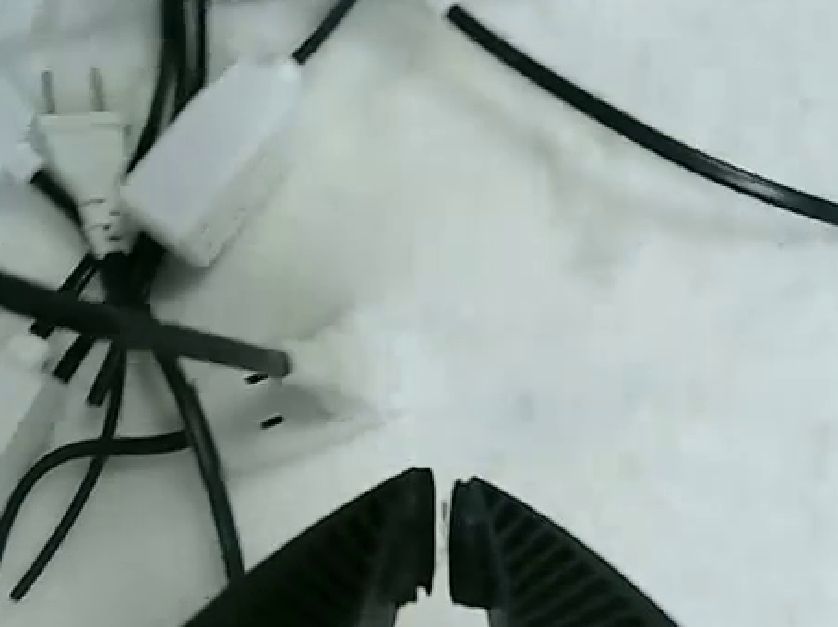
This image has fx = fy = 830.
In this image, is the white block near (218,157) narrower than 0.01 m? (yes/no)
no
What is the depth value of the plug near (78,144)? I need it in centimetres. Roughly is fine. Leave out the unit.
23
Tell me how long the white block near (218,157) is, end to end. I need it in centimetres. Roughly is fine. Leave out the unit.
6
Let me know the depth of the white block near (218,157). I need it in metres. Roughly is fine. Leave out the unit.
0.20
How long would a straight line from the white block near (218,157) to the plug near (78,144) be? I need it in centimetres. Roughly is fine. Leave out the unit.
5
